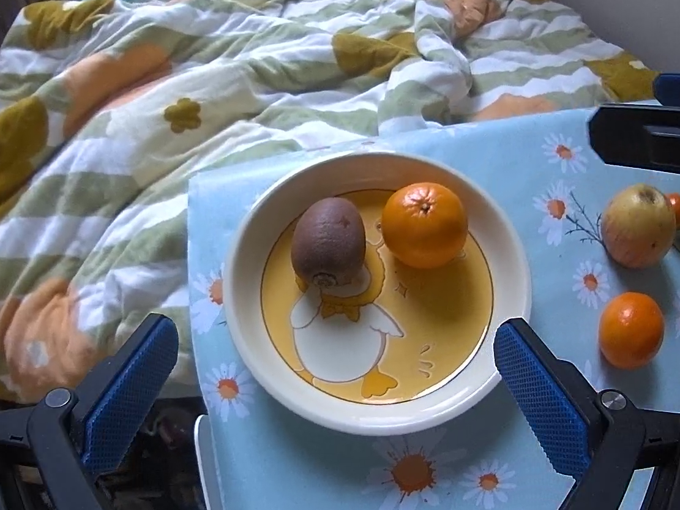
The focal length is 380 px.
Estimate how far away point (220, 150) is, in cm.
58.7
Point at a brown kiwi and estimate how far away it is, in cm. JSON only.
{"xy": [328, 248], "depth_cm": 23.5}
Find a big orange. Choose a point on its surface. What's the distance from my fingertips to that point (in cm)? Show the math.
Where the fingertips would meet: pixel (336, 309), depth ≈ 13.1 cm
Big orange: pixel (423, 218), depth ≈ 22.9 cm
Ahead = object depth - fingertip depth = 22.9 - 13.1 = 9.8 cm
Right of the fingertips ≈ 5.3 cm
Down from the fingertips ≈ -3.0 cm
Total distance = sqrt(ahead^2 + right^2 + down^2) = sqrt(9.8^2 + 5.3^2 + (-3.0)^2) = 11.5 cm
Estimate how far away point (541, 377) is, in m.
0.077
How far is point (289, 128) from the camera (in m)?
0.587
